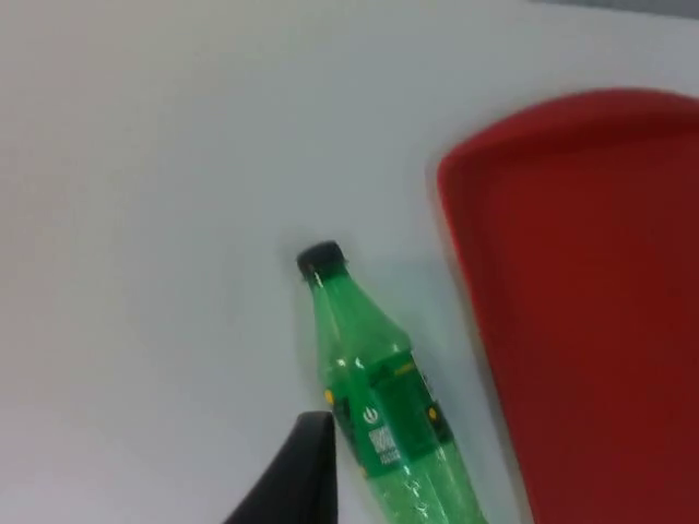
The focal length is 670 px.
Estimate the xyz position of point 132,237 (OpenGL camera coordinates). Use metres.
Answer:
(-0.145, 0.024, -0.441)

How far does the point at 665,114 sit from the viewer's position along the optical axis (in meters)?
0.512

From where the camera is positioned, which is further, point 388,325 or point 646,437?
point 646,437

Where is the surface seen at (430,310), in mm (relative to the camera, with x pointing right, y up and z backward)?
(53, -25, -461)

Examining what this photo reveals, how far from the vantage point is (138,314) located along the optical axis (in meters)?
0.427

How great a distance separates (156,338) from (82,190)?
11.2cm

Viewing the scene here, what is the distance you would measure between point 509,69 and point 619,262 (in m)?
0.173

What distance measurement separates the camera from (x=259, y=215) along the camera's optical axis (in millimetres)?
460

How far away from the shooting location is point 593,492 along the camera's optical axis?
0.444 m

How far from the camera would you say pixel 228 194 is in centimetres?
46.1

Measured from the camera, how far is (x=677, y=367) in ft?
1.571

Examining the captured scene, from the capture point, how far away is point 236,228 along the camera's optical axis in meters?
0.455

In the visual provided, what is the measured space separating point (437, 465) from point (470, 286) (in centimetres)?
13.2

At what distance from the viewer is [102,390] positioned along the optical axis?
410 millimetres

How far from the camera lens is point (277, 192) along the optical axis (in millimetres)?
467

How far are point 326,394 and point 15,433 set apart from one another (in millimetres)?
182

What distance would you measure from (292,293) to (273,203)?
0.066 m

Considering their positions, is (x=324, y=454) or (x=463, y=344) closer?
(x=324, y=454)

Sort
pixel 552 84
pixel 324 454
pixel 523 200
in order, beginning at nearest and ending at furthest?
pixel 324 454
pixel 523 200
pixel 552 84

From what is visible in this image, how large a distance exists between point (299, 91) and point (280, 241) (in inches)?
4.70

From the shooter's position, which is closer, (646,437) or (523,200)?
(646,437)

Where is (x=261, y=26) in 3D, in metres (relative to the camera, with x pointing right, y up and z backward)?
(-0.069, 0.185, -0.505)

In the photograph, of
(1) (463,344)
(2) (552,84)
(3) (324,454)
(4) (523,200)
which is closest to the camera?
(3) (324,454)
